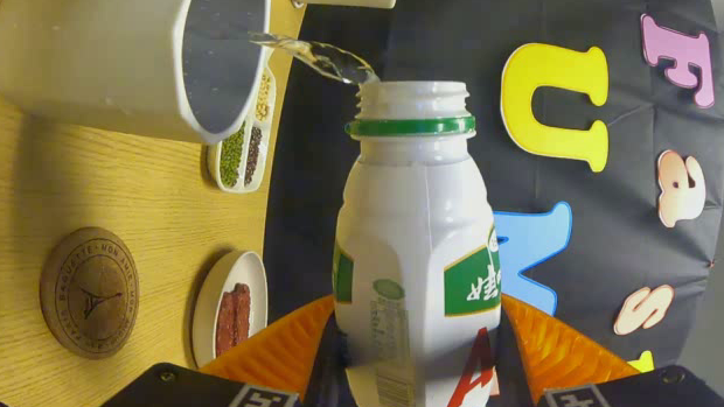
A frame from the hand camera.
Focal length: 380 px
Operator: what's the real distance the surface at (594,352) to the surface at (338,322)
Robot: I get 8.3 centimetres.
Operator: how far behind the surface at (338,322), depth-wise, is the surface at (499,196)?
Robot: 57.7 centimetres behind.
Operator: camera to the surface at (665,161) longer than camera to the surface at (207,11)?
Robot: Yep
Operator: Between the surface at (207,11) and the surface at (665,161), how far is it?
Robot: ~93.4 centimetres
Operator: Check: the surface at (258,259) nearer than 35 centimetres to camera?
Robot: Nope
Operator: What is the depth value of the surface at (594,352)?
Robot: 9.1 centimetres or so.
